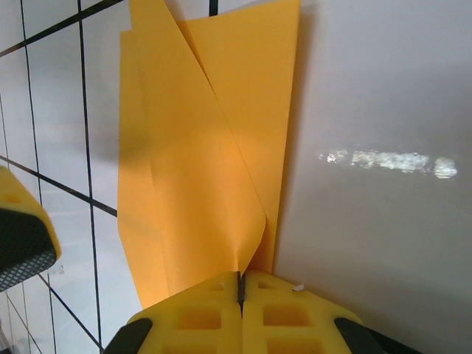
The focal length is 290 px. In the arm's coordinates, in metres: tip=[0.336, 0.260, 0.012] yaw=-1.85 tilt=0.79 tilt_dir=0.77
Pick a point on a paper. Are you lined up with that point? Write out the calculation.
Paper: pixel (203, 118)
Spot straight below the gripper: (247, 284)
Gap right in the image ~ -0.012 m
Gap up in the image ~ 0.054 m
Image right, in the arm's axes = (cos(yaw), sin(yaw)) = (cos(-1.85), sin(-1.85)) = (-0.276, -0.961)
Image up, in the arm's axes = (-sin(yaw), cos(yaw)) = (0.961, -0.276)
Move = gap right * image right + gap up * image up = -0.012 * (-0.276, -0.961) + 0.054 * (0.961, -0.276) = (0.055, -0.003) m
New position = tip + move = (0.336, 0.260) + (0.055, -0.003) = (0.391, 0.257) m
Distance to move = sqrt(0.055**2 + (-0.003)**2) = 0.055 m
Lined up (within 0.02 m)? 0.055 >= 0.02, so no
